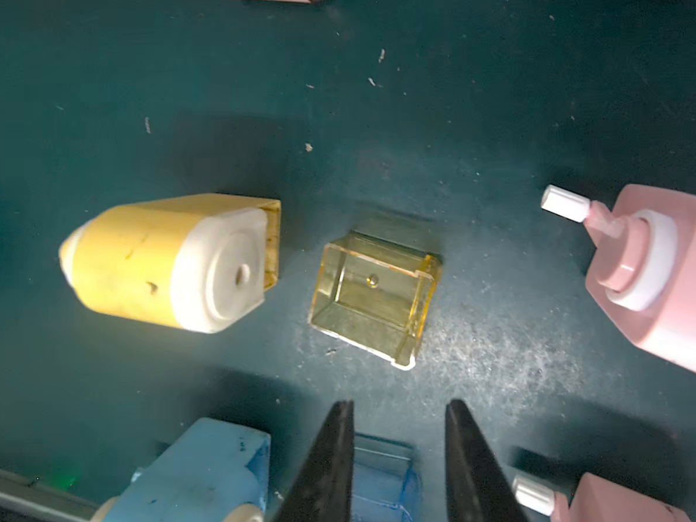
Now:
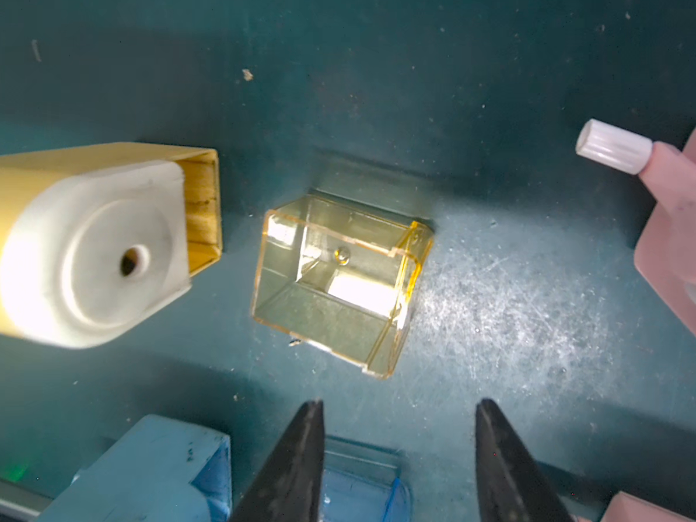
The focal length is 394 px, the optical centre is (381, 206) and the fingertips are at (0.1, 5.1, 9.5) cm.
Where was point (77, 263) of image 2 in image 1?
[216, 273]
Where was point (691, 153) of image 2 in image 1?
[617, 207]
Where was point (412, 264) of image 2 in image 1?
[426, 286]
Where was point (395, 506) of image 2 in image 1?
[408, 494]
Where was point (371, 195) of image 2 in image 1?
[396, 235]
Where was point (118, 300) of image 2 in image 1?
[232, 301]
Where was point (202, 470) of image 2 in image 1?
[252, 458]
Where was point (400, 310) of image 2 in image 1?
[418, 322]
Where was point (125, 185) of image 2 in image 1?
[239, 224]
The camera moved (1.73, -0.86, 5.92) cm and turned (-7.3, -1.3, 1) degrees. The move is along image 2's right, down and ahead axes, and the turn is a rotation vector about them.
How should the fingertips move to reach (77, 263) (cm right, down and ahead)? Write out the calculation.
Match in image 1: (216, 273)
Lens distortion: small
With the camera's turn undone = (216, 273) rotated by (7.3, 1.3, -1) degrees = (229, 225)
Disparity in x = 229 - 77 = 152 px
Pixels from centre = 229 - 381 = -152 px
Depth = (focal length × move right - pixels from centre × move ahead) / disparity = (394 × 1.73 - (-152) × 5.92) / 152 = (681.62 - (-899.84)) / 152 = 1581.46 / 152 = 10.4 cm
Right of the camera = (x - centre x) × depth / focal length = (77 - 381) × 10.4 / 394 = -8.0 cm
Down from the camera = (y - centre y) × depth / focal length = (263 - 206) × 10.4 / 394 = 1.5 cm
From the fingertips = (right, down, depth) - fingertips = (-8.0, 1.5, 10.4) - (0.1, 5.1, 9.5) = (-8.1, -3.6, 0.9) cm
Between the fingers? no
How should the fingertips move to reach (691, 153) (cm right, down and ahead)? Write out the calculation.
Match in image 1: (617, 207)
Lens distortion: small
With the camera's turn undone = (617, 207) rotated by (7.3, 1.3, -1) degrees = (631, 152)
Disparity in x = 631 - 691 = -60 px
Pixels from centre = 631 - 381 = 250 px
Depth = (focal length × move right - pixels from centre × move ahead) / disparity = (394 × 1.73 - 250 × 5.92) / (-60) = (681.62 - 1480) / (-60) = -798.38 / (-60) = 13.3 cm
Right of the camera = (x - centre x) × depth / focal length = (691 - 381) × 13.3 / 394 = 10.5 cm
Down from the camera = (y - centre y) × depth / focal length = (153 - 206) × 13.3 / 394 = -1.8 cm
From the fingertips = (right, down, depth) - fingertips = (10.5, -1.8, 13.3) - (0.1, 5.1, 9.5) = (10.4, -6.9, 3.8) cm
Between the fingers? no
